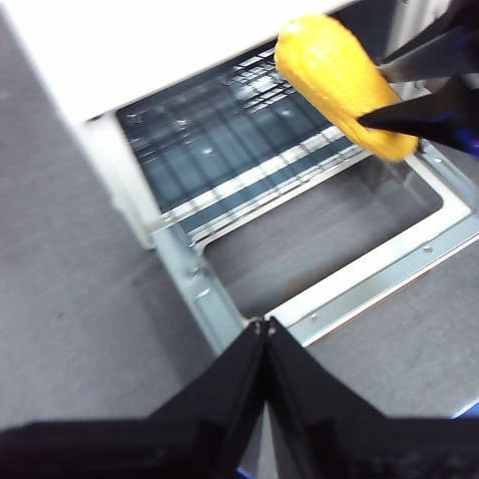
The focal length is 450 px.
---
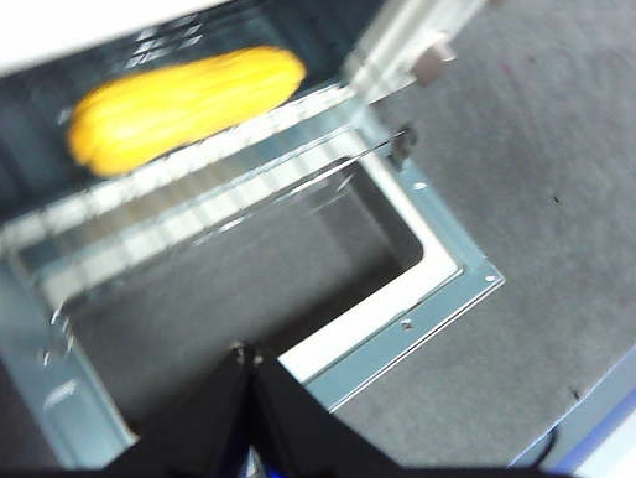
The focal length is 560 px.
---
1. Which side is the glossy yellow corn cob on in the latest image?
left
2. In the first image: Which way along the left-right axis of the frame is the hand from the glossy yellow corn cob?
left
